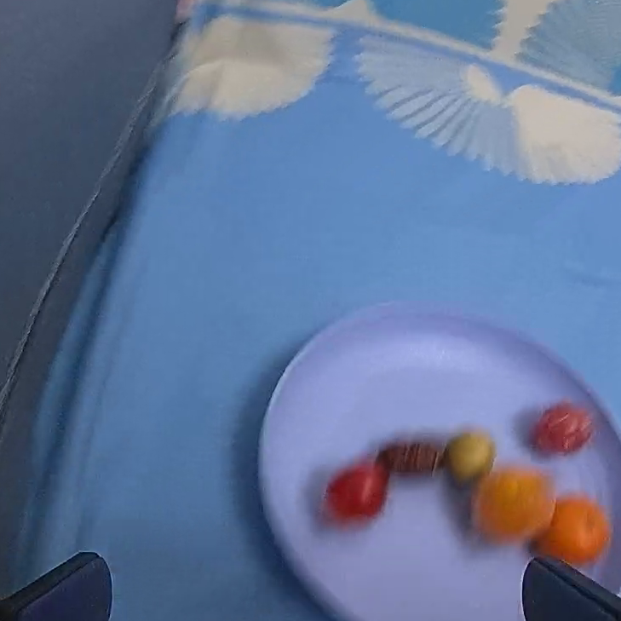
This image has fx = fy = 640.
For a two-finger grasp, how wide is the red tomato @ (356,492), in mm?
I'd estimate 27 millimetres.

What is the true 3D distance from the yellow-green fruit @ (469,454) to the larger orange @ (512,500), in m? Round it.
Approximately 0.03 metres.

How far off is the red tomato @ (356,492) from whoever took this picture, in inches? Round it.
I'd estimate 11 inches.

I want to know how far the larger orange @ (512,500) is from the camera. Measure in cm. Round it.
Estimated at 28 centimetres.

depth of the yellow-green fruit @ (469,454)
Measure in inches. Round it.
Looks like 12 inches.

